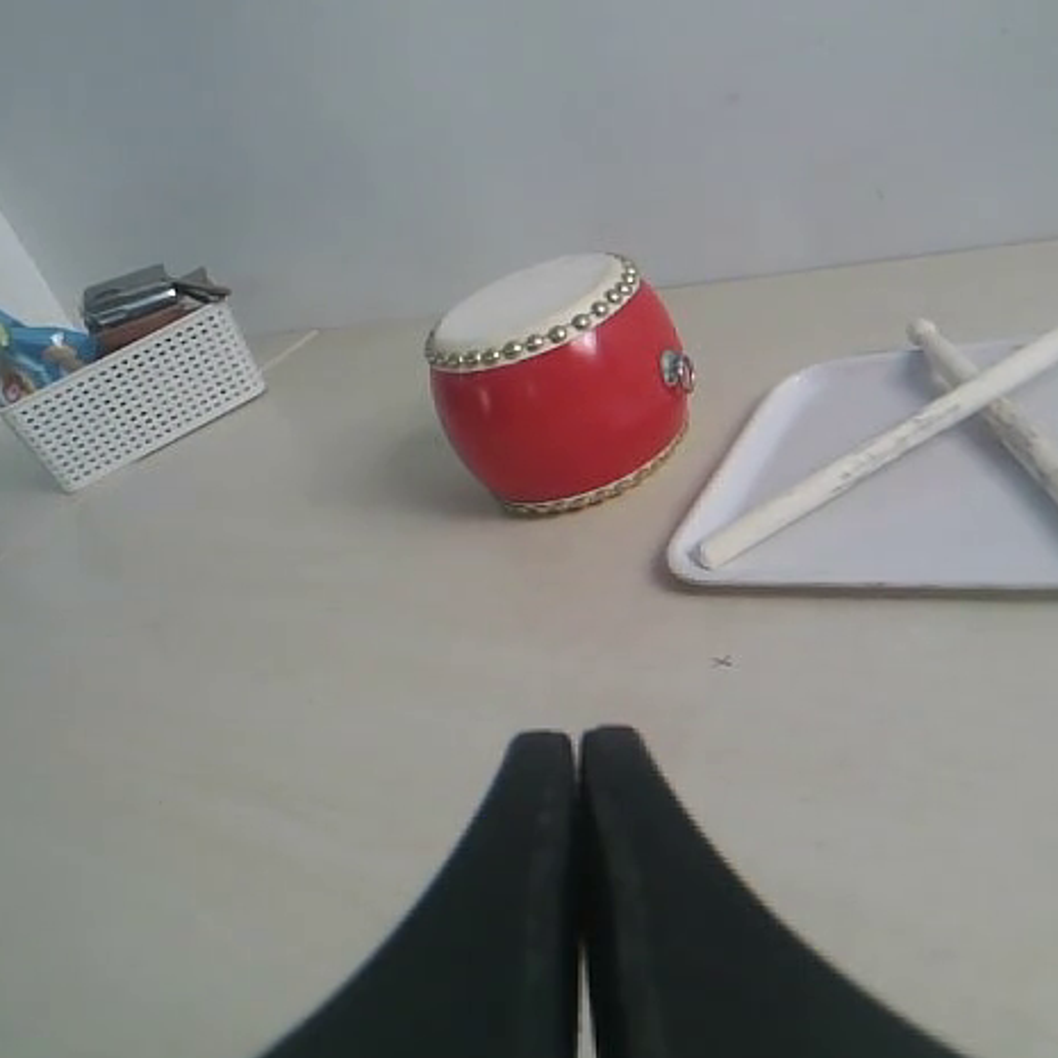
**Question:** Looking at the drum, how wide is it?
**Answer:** ~13.4 centimeters

